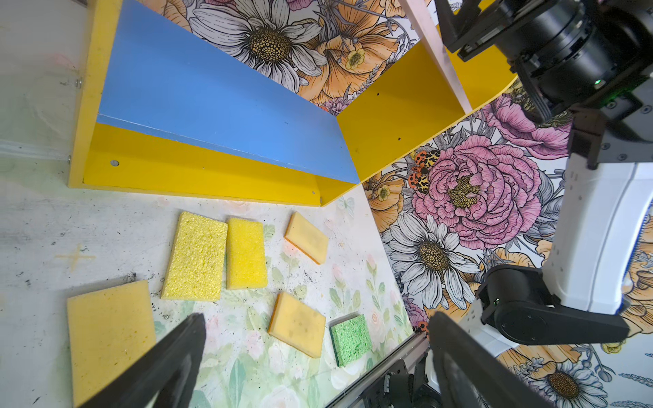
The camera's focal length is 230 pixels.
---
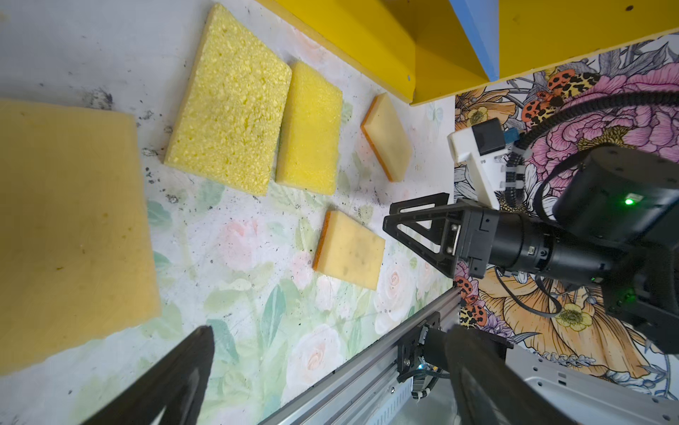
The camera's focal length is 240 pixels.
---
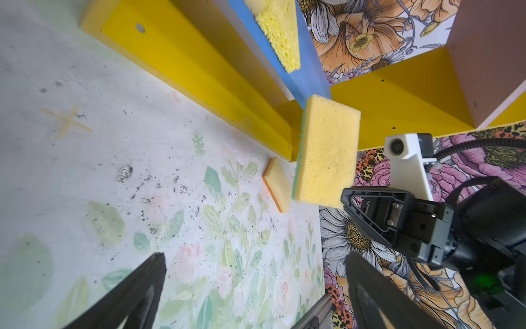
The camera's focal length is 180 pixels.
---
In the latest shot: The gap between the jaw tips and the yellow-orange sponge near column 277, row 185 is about 14 inches.
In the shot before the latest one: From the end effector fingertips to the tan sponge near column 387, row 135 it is 13 inches.
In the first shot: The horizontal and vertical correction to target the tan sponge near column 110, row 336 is 9 inches left and 6 inches down.
